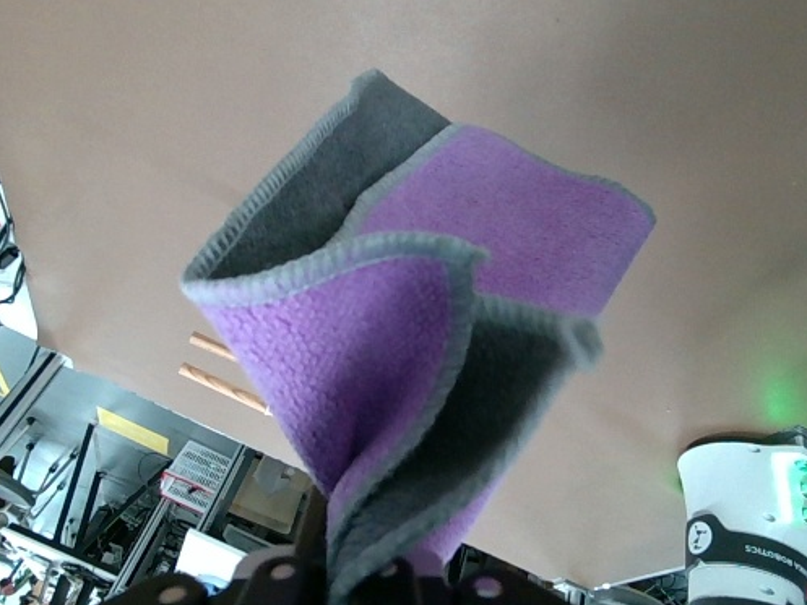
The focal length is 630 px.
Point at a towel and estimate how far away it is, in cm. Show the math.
Location: (408, 284)
Edges: (218, 230), (519, 449)
Span in pixels = sqrt((519 - 218)^2 + (449 - 230)^2) = 372 px
Real span: about 7.9 cm
Distance = focal length * real span / span in pixels = 630 * 7.9 / 372 = 13.4 cm
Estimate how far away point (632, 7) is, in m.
0.43
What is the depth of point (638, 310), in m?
0.65
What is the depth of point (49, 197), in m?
0.85
